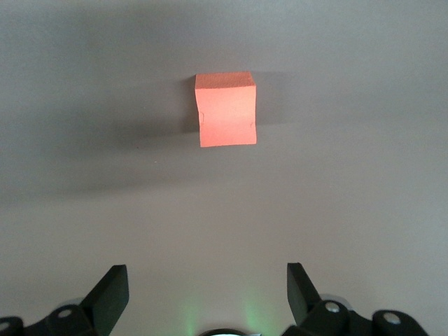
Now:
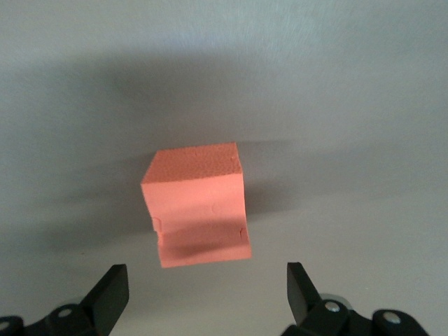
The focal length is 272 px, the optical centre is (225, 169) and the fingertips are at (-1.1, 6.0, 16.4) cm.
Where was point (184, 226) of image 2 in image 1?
[217, 119]
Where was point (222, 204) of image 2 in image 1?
[241, 106]
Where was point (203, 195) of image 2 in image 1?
[231, 99]
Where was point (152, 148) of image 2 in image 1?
[194, 71]
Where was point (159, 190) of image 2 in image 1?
[205, 94]
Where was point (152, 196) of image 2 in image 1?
[200, 97]
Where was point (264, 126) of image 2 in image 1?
[269, 60]
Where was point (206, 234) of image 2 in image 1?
[229, 125]
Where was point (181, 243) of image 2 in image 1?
[214, 131]
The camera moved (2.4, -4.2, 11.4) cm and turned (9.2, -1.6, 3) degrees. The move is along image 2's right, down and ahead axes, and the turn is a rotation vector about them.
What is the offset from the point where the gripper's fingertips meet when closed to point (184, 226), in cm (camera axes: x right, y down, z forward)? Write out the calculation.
In image 1: (217, 119)
Lens distortion: small
Corrected for the turn = (217, 119) rotated by (-9.2, 1.6, -3) degrees = (223, 164)
Disparity in y = 164 − 226 = -62 px
Pixels from centre = 164 − 169 = -5 px
Depth = (focal length × move down − pixels from centre × move ahead) ÷ disparity = (272 × (-4.2) − (-5) × 11.4) ÷ (-62) = (-1142.4 − (-57)) ÷ (-62) = -1085.4 ÷ (-62) = 17.5 cm
Right of the camera = (x − centre x) × depth ÷ focal length = (184 − 225) × 17.5 ÷ 272 = -2.6 cm
Down from the camera = (y − centre y) × depth ÷ focal length = (226 − 169) × 17.5 ÷ 272 = 3.7 cm
From the fingertips = (right, down, depth) − fingertips = (-2.6, 3.7, 17.5) − (-1.1, 6.0, 16.4) = (-1.5, -2.3, 1.1) cm
Would the fingertips close on that exact spot? no
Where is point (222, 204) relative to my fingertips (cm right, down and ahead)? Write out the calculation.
In image 1: (241, 106)
Lens distortion: small
Corrected for the turn = (241, 106) rotated by (-9.2, 1.6, -3) degrees = (246, 150)
Disparity in y = 150 − 204 = -54 px
Pixels from centre = 150 − 169 = -19 px
Depth = (focal length × move down − pixels from centre × move ahead) ÷ disparity = (272 × (-4.2) − (-19) × 11.4) ÷ (-54) = (-1142.4 − (-216.6)) ÷ (-54) = -925.8 ÷ (-54) = 17.1 cm
Right of the camera = (x − centre x) × depth ÷ focal length = (222 − 225) × 17.1 ÷ 272 = -0.2 cm
Down from the camera = (y − centre y) × depth ÷ focal length = (204 − 169) × 17.1 ÷ 272 = 2.2 cm
From the fingertips = (right, down, depth) − fingertips = (-0.2, 2.2, 17.1) − (-1.1, 6.0, 16.4) = (0.9, -3.8, 0.7) cm
Would the fingertips close on that exact spot? no
